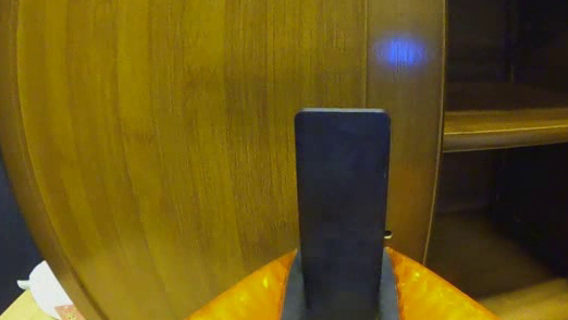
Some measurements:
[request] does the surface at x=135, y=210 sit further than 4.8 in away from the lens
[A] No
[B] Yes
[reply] B
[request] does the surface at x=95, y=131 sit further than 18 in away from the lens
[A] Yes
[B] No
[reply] B
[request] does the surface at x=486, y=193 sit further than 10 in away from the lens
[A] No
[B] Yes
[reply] B
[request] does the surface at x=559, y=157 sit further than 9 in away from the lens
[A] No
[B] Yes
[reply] B
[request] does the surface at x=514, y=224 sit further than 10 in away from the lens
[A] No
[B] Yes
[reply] B
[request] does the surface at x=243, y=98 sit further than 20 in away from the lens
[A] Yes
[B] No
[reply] B
